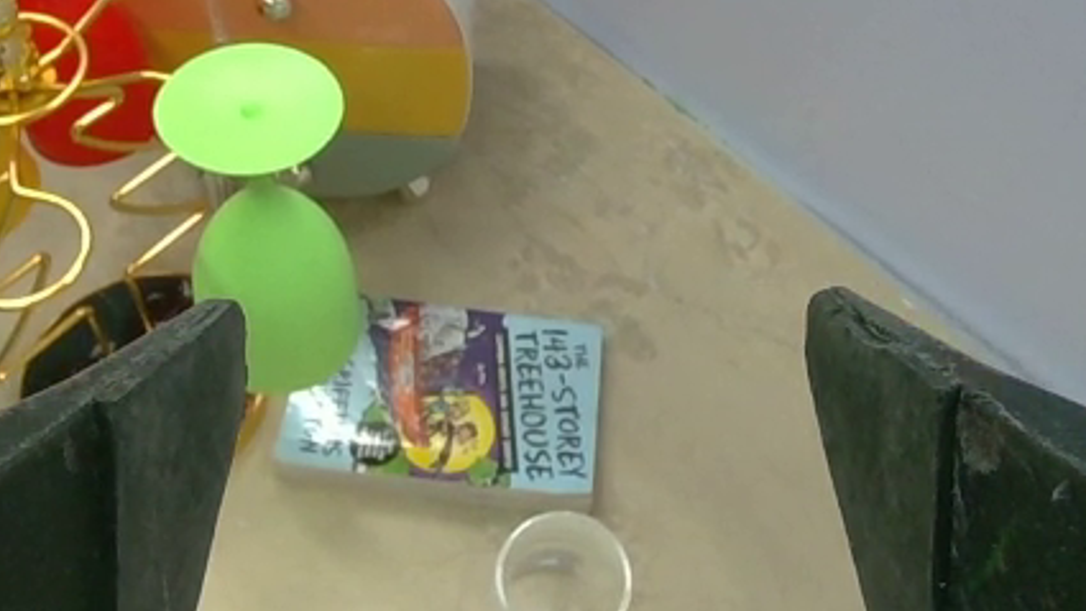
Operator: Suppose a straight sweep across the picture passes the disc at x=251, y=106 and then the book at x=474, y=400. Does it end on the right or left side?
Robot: Right.
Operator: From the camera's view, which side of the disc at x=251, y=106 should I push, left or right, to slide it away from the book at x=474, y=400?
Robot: Right.
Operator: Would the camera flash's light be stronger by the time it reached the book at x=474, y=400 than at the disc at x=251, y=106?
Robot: No.
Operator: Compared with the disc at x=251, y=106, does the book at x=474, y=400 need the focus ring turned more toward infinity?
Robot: Yes.
